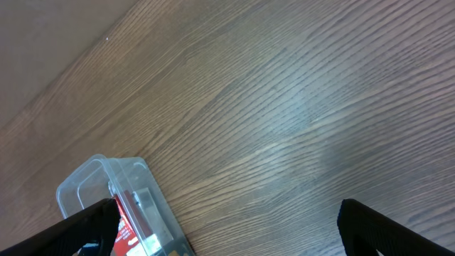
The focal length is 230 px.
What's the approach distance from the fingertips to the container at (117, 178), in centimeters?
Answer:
I'd say 22.4 centimeters.
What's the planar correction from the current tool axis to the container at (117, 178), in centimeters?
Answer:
The gripper should go 17.2 centimeters to the left and 15.3 centimeters down.
